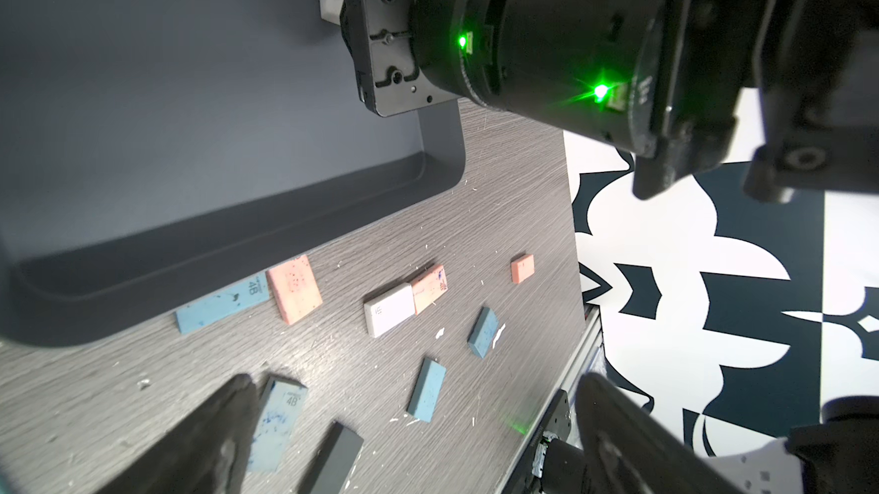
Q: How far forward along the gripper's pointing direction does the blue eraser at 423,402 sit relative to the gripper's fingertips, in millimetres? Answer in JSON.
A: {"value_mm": 125}
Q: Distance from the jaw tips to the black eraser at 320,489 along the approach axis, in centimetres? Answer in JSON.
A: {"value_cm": 5.4}
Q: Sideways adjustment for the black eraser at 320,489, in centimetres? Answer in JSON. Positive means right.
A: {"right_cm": -5.9}
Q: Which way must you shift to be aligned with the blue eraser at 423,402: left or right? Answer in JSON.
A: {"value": "right"}
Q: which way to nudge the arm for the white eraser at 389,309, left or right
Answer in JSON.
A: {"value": "left"}
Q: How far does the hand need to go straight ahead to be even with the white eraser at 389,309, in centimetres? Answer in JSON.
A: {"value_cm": 14.0}
